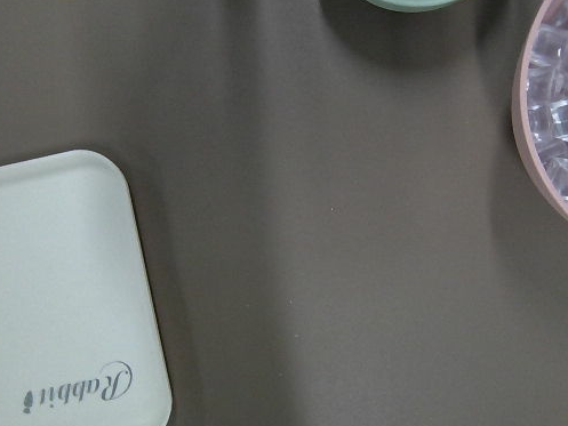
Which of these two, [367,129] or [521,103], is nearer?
[521,103]

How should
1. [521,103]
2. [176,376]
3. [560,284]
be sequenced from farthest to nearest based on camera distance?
[176,376], [560,284], [521,103]

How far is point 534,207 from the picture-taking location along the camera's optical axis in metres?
0.372

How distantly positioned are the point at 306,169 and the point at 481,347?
182 mm

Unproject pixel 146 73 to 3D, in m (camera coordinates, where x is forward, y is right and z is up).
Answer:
(0.400, -0.102, 0.104)

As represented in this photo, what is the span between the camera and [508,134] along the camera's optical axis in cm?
37.4

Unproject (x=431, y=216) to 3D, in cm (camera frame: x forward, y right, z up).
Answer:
(38.0, 10.7, -0.3)

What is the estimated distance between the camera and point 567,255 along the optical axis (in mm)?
370

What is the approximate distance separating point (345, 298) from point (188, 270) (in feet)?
0.390

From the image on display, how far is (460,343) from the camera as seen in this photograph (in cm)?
37.8

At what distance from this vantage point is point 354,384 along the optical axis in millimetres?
386

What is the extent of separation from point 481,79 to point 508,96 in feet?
0.074

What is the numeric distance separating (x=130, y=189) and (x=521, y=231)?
0.289 metres

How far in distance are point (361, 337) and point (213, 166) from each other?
0.549 ft

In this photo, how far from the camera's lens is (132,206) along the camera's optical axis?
40.2cm

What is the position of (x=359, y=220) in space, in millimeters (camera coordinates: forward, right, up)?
(385, 55, -6)

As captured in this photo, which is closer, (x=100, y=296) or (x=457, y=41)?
(x=457, y=41)

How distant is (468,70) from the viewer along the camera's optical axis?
1.236 feet

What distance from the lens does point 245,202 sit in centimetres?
39.4

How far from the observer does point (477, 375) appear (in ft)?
1.235

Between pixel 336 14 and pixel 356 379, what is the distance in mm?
269

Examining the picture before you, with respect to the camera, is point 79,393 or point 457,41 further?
point 79,393

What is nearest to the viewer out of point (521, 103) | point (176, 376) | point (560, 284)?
point (521, 103)
